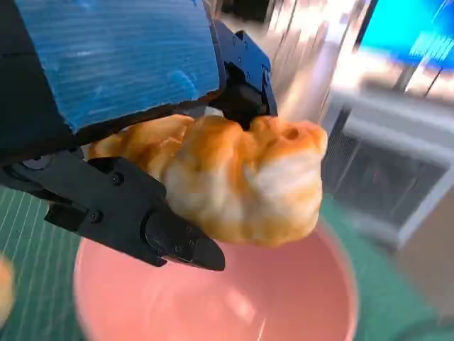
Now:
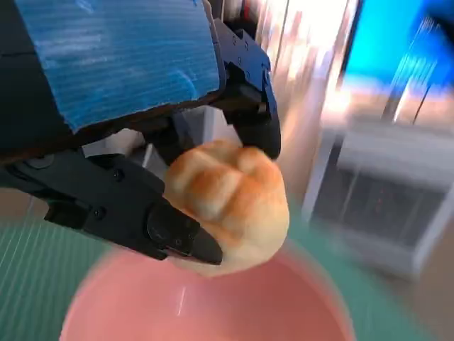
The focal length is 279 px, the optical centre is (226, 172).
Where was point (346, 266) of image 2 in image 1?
[348, 229]
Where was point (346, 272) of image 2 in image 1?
[347, 234]
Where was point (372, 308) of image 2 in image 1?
[369, 266]
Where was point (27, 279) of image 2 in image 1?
[45, 211]
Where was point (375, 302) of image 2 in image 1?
[372, 261]
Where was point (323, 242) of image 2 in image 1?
[328, 205]
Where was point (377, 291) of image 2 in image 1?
[375, 253]
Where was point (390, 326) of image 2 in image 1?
[384, 283]
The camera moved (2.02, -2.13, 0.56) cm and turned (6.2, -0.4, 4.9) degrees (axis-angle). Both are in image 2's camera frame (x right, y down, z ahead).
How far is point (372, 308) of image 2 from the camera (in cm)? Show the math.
Match in image 1: (369, 266)
Lens distortion: small
With the camera's turn undone = (369, 266) rotated by (-6.2, 0.4, -4.9) degrees = (387, 288)
Parallax in y = 288 - 308 = -20 px
Pixels from centre = 288 - 172 = 116 px
Depth = (focal length * move down - pixels from centre * move ahead) / parallax = (279 * (-2.13) - 116 * 0.56) / (-20) = (-594.27 - 64.96) / (-20) = -659.23 / (-20) = 33.0 cm
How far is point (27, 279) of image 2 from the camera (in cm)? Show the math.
Match in image 1: (45, 211)
Lens distortion: small
With the camera's turn undone = (45, 211) rotated by (-6.2, 0.4, -4.9) degrees = (49, 258)
Parallax in x = 49 - 27 = 22 px
Pixels from centre = 49 - 226 = -177 px
Depth = (focal length * move right - pixels from centre * move ahead) / parallax = (279 * 2.02 - (-177) * 0.56) / 22 = (563.58 - (-99.12)) / 22 = 662.7 / 22 = 30.1 cm
